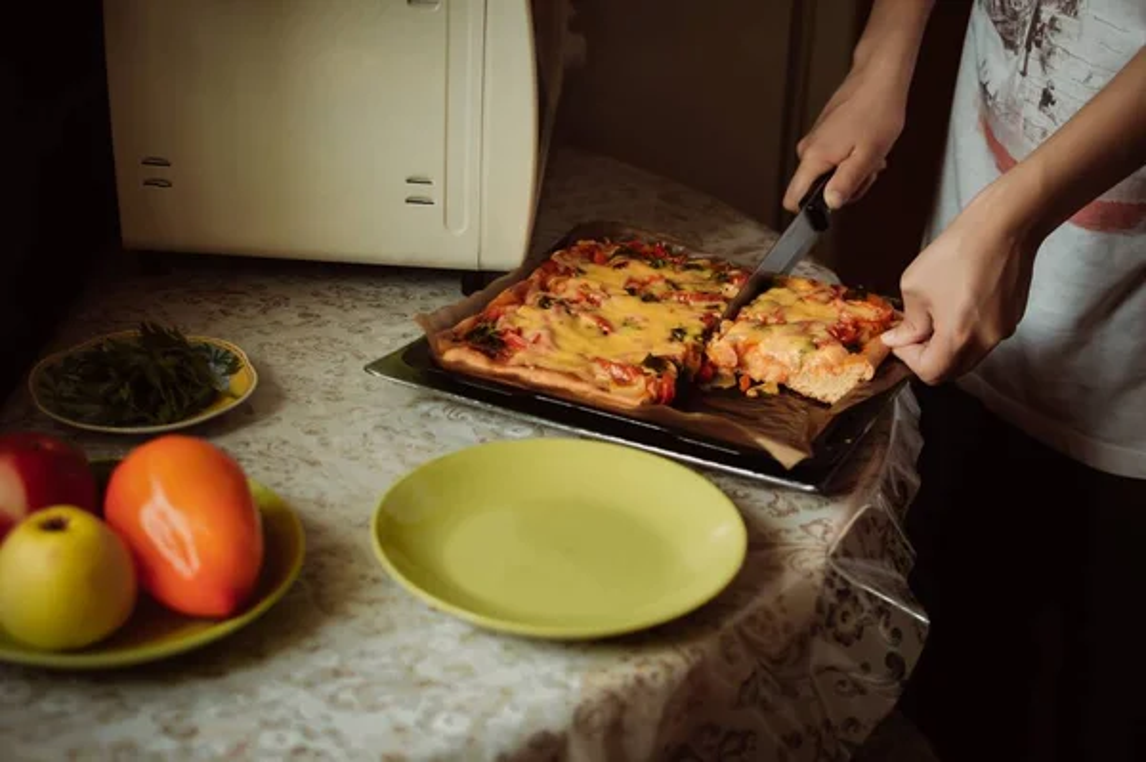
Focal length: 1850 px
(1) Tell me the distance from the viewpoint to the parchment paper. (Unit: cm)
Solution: Approximately 128 cm.
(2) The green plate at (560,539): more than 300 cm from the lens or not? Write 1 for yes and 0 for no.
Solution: 0
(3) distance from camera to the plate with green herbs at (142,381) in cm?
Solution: That's 120 cm.
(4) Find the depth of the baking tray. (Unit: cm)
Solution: Looks like 120 cm.
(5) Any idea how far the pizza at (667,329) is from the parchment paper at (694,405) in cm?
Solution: roughly 8 cm
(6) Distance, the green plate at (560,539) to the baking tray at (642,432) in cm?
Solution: Looks like 14 cm.
